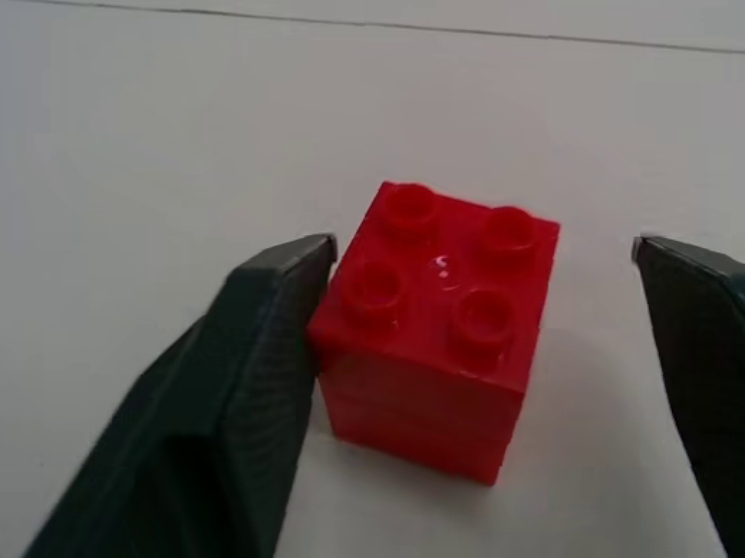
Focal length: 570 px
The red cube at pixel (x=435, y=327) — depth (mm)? 82 millimetres
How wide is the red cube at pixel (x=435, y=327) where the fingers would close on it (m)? 0.030 metres
